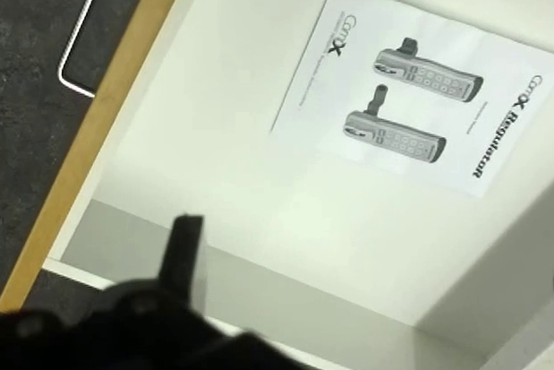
**After a left-right mirror of this image, would the printed leaflet sit in the right or left half?**
Left

**Which edge of the image, left or right, should be trimmed inward to remove the printed leaflet while keeping the silver handle?**
Right

**If both were the same real size, which would look smaller in the photo: the silver handle or the printed leaflet?**
The silver handle

**If the hand sits mid-frame, which side of it, right or left, has more room to spare because of the silver handle?**
Right

